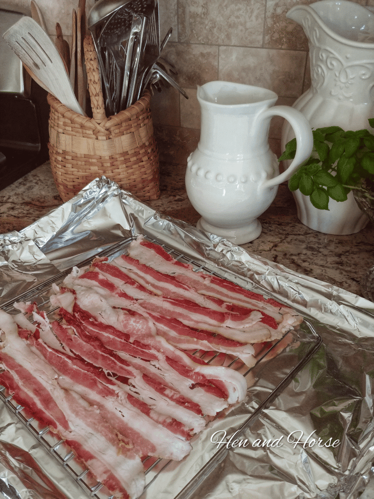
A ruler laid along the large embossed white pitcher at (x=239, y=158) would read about 19.8 centimeters.
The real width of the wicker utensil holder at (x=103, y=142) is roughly 17.7 centimeters.
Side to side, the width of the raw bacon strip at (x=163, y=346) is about 4.0 centimeters.
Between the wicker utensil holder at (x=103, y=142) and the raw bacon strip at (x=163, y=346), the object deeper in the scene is the wicker utensil holder.
